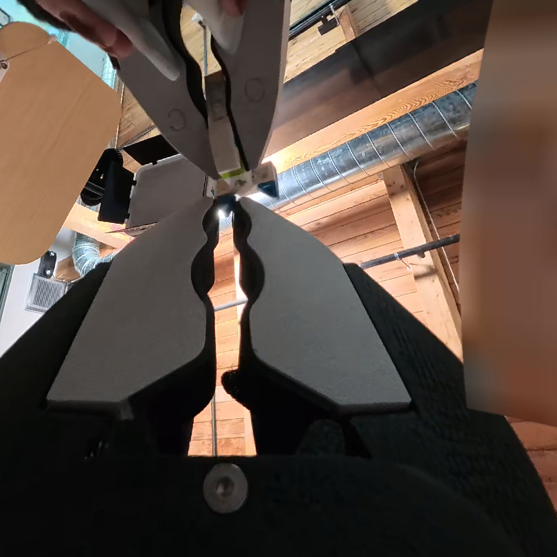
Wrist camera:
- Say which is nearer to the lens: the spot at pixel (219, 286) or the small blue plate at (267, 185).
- the small blue plate at (267, 185)
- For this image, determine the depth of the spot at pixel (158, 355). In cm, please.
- 7.2 cm
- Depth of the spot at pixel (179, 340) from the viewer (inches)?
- 3.0 in
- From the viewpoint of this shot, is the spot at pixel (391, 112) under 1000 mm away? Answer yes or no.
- no
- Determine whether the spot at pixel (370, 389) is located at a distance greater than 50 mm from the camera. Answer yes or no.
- yes
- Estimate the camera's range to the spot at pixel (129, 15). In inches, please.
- 3.6 in
